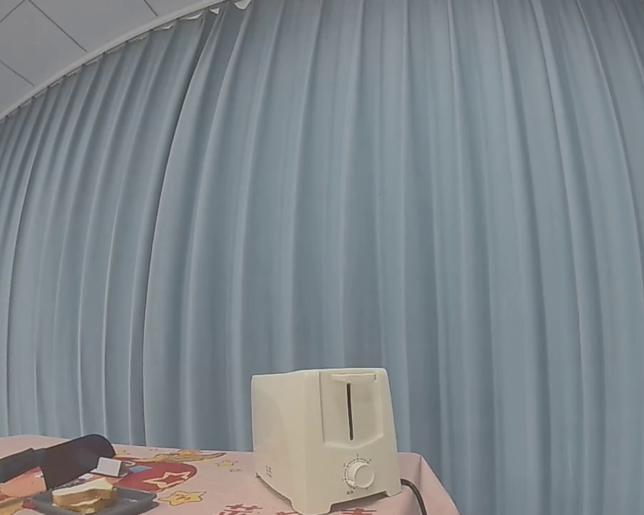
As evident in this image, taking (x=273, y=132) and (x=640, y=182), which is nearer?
(x=640, y=182)

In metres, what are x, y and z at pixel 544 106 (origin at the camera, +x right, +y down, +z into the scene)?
(0.781, -0.618, 1.234)

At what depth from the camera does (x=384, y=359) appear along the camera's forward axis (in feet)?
3.777

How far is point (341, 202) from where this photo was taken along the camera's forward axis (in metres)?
1.349

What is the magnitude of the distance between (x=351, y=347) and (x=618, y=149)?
1197 mm

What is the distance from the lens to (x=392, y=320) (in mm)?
1171

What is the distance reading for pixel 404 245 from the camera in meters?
1.214

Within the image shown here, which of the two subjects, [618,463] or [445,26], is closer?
[618,463]

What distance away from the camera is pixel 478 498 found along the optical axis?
91.5cm

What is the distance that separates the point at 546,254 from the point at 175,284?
1397 mm

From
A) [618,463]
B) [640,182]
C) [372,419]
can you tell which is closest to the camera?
[372,419]

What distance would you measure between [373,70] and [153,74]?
1.178 metres

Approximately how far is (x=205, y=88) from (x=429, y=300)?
143.7 centimetres

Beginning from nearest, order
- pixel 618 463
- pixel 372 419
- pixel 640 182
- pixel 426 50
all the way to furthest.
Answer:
1. pixel 372 419
2. pixel 618 463
3. pixel 640 182
4. pixel 426 50

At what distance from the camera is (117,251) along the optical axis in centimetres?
168.1

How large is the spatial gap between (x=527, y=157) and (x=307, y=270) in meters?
0.866

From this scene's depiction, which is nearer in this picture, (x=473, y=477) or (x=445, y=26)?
(x=473, y=477)

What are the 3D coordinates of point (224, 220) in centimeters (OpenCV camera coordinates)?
(-38.5, -15.1, 154.5)

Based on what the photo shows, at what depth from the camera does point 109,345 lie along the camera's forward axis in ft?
5.133

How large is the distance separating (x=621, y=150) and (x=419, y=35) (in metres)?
0.965

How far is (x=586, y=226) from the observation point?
3.459 feet

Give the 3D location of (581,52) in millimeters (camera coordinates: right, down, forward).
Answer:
(976, -931, 1260)

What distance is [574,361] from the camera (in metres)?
0.943
